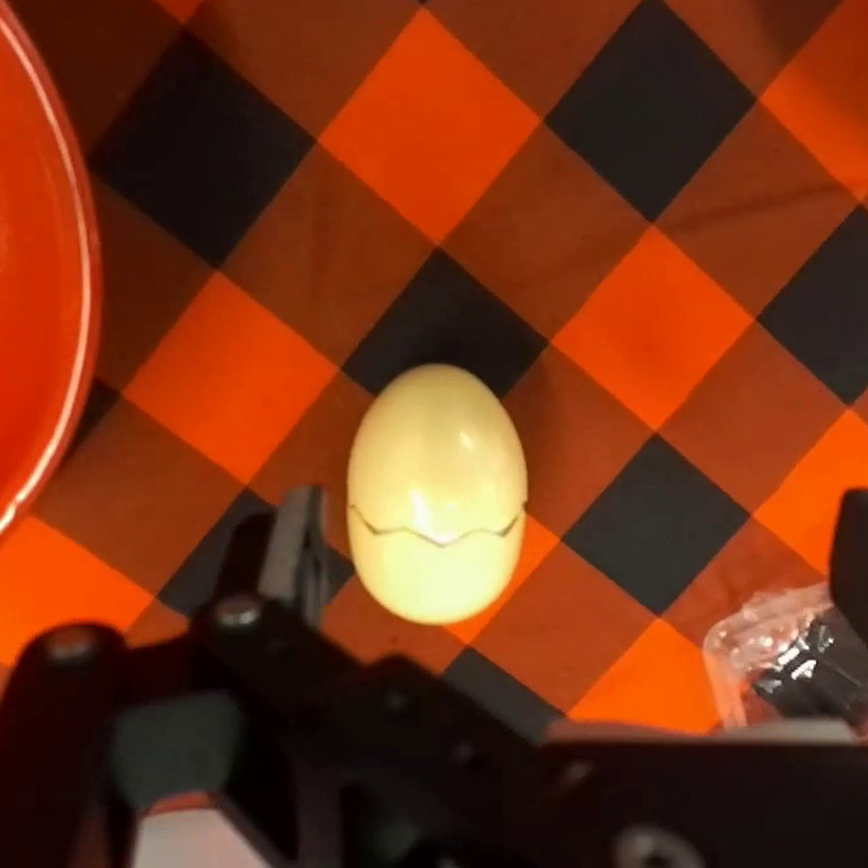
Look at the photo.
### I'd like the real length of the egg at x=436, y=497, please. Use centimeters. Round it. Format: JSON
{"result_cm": 6}

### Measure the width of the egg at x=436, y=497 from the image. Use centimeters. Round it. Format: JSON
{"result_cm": 4}

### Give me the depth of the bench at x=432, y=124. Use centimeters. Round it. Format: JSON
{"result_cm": 23}

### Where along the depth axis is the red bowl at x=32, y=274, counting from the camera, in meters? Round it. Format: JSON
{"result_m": 0.20}

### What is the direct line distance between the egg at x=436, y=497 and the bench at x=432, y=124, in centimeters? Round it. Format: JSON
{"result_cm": 9}

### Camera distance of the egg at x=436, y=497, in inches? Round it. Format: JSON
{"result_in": 8}

